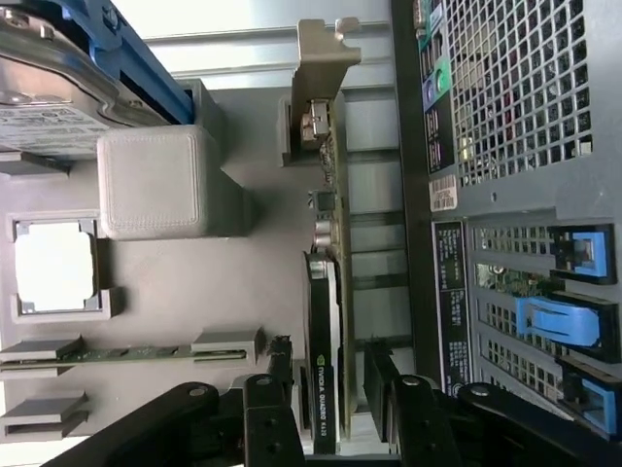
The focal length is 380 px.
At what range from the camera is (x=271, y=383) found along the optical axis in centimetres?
10.3

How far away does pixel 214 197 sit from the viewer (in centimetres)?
10.1

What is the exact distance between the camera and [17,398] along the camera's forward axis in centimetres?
23.3

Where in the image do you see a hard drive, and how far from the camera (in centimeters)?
(50,106), 13.2 centimeters

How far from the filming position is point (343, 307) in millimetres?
163

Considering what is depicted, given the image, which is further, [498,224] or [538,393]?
[498,224]

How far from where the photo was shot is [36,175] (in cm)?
22.8

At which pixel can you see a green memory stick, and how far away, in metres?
(126, 352), 0.220 metres

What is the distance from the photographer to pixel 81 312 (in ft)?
0.721

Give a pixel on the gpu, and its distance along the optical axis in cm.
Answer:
(325, 291), 16.1 cm

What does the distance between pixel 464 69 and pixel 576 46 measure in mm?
71

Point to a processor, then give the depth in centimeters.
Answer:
[53,269], 21.6 centimeters

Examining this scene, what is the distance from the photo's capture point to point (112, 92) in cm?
12.9

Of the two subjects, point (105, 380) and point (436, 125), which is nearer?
point (436, 125)

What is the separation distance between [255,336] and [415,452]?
160mm

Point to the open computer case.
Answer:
(505, 98)

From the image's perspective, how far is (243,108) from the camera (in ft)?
0.772

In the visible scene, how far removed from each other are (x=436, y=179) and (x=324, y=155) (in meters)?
0.072

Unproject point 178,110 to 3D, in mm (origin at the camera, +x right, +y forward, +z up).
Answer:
(-61, 176, 59)

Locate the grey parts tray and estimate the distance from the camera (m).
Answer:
[252, 291], 0.237 m

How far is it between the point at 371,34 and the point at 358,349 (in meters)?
0.198

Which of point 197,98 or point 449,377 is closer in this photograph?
point 197,98

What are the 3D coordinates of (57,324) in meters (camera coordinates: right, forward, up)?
(-0.153, 0.229, -0.052)
